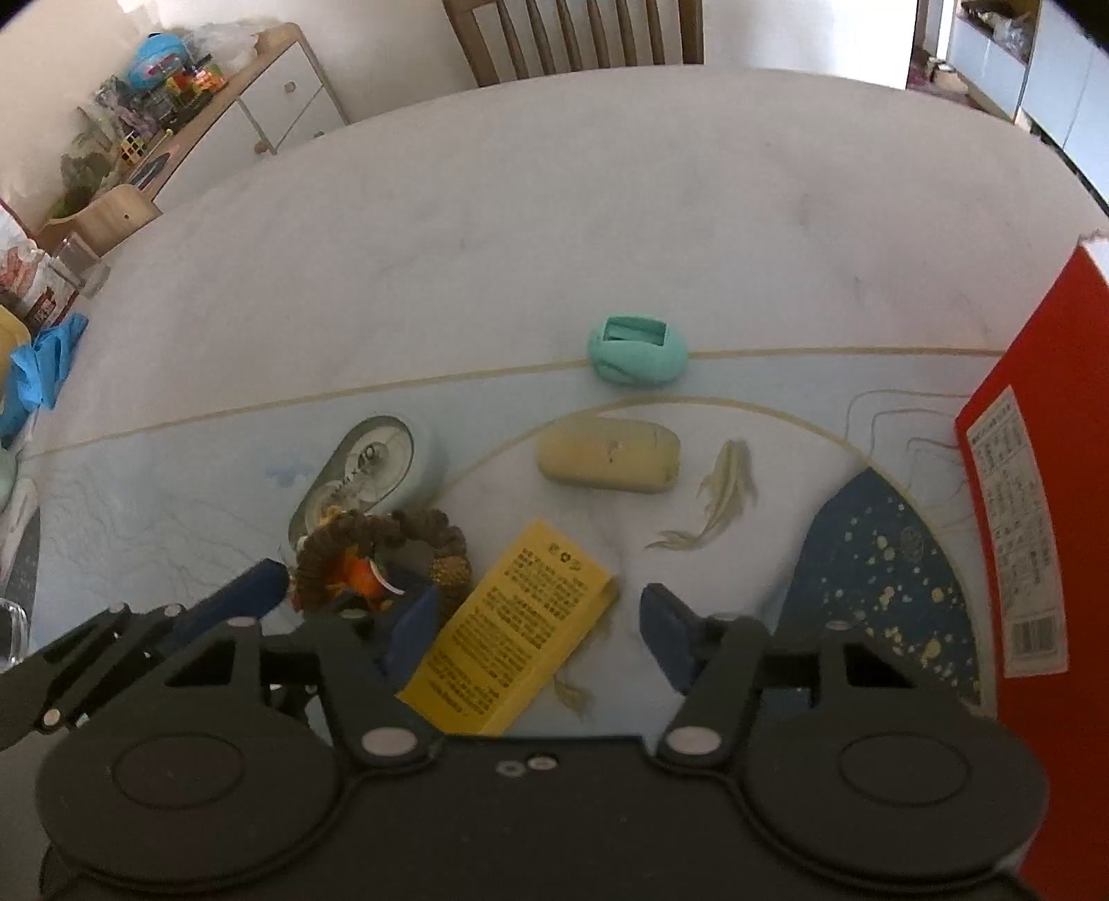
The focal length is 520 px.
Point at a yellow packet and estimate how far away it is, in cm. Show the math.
Pixel: (545, 592)
Edges: (464, 602), (553, 674)
Size in the image = sqrt((553 - 464)**2 + (674 - 602)**2) = 114 px
Real size ~ 3.5 cm
Distance = focal length * real size / size in the image = 520 * 3.5 / 114 = 16.0 cm
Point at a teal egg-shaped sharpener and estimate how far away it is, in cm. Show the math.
Pixel: (629, 348)
Edges: (588, 346), (688, 354)
Size in the image = sqrt((688 - 588)**2 + (354 - 346)**2) = 100 px
Real size ~ 3.9 cm
Distance = focal length * real size / size in the image = 520 * 3.9 / 100 = 20.3 cm
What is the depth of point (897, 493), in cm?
16.4
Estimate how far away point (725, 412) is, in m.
0.193
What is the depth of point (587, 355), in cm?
21.6
